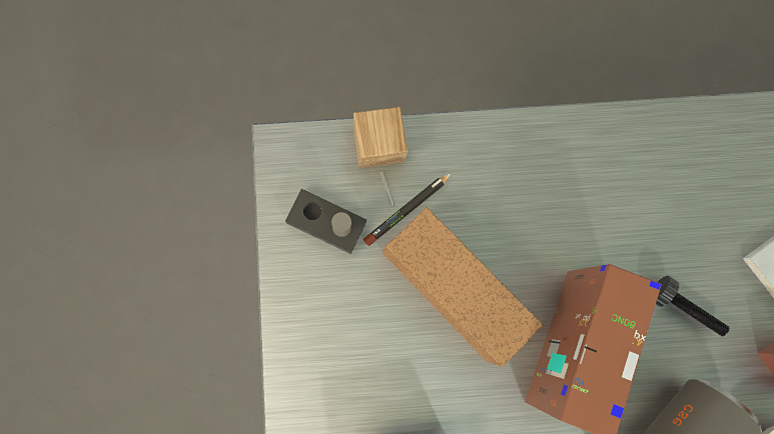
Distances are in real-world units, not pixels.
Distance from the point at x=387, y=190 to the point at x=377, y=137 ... 2.4 in
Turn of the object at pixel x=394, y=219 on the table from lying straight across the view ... 40 deg
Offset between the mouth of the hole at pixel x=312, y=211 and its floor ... 0.4 in
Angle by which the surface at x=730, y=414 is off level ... 14 deg
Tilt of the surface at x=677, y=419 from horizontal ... 64 deg
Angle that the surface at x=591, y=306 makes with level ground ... 89 deg
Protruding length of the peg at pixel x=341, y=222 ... 1.5 in
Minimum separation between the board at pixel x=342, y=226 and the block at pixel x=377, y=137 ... 1.8 in
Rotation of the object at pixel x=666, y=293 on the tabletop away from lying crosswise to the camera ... 34 deg
